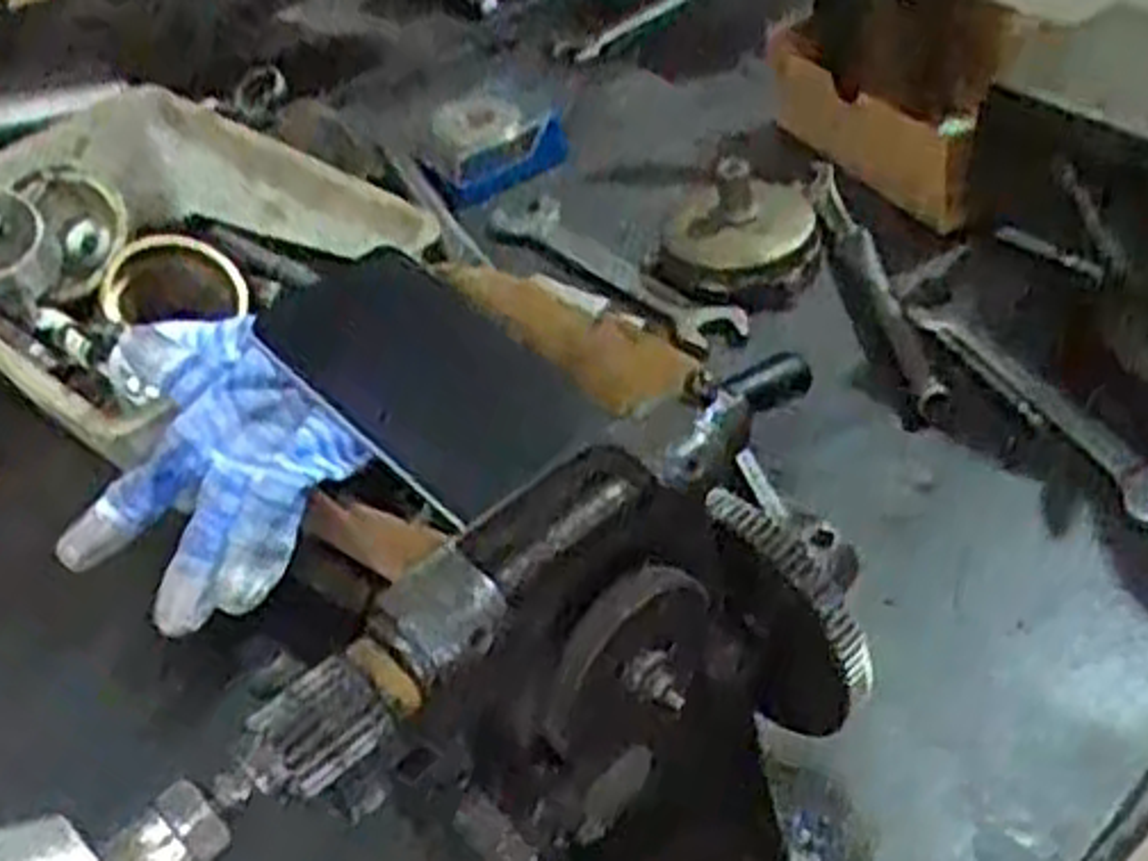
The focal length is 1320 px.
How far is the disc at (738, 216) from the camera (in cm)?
63.0
